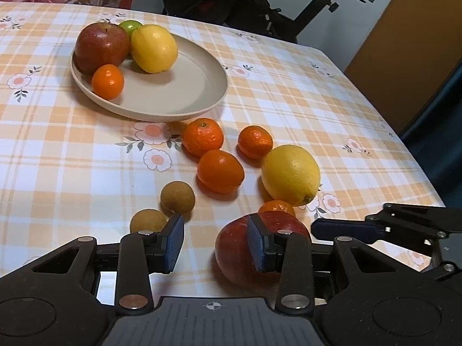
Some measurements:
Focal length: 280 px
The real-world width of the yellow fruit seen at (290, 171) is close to 2.2 in.
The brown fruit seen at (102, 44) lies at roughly 10.3 in from the camera.
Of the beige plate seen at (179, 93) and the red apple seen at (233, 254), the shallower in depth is the red apple.
